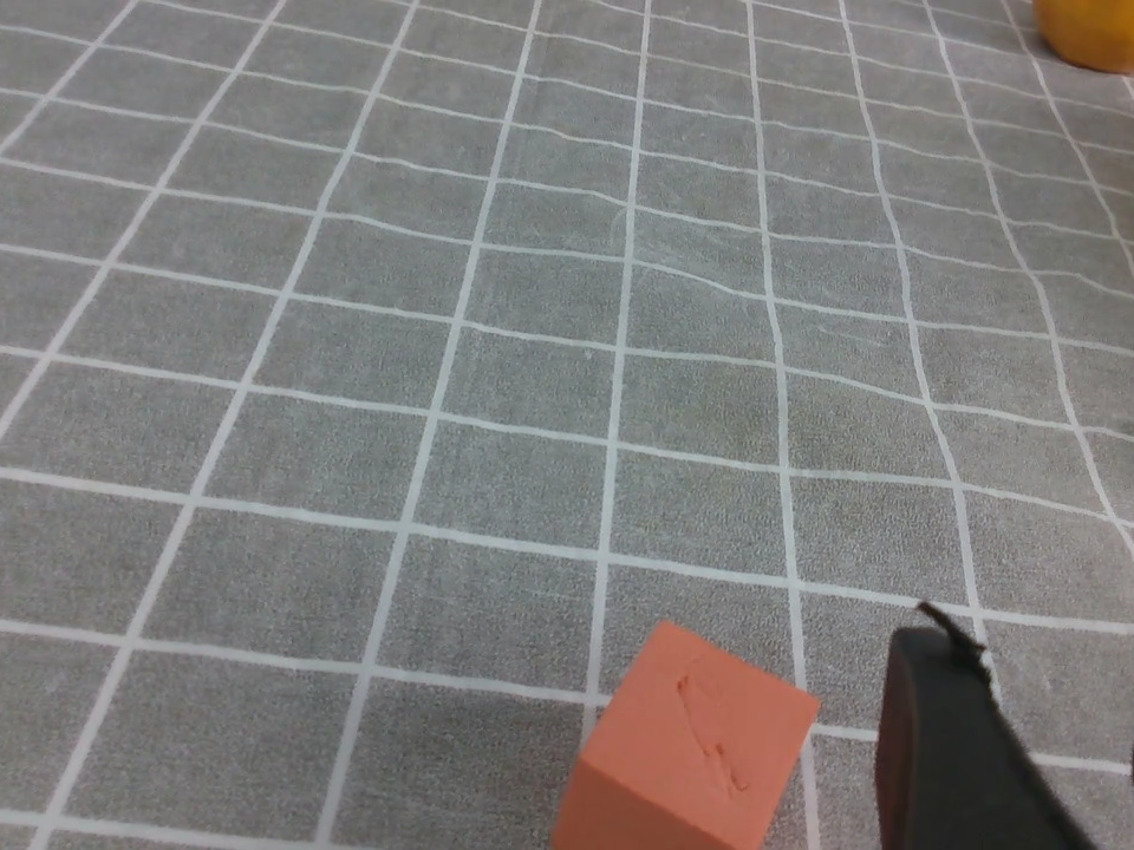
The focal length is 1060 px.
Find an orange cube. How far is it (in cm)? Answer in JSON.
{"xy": [690, 743], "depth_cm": 18.4}
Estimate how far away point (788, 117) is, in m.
0.428
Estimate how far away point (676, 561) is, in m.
0.256
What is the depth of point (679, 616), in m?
0.244
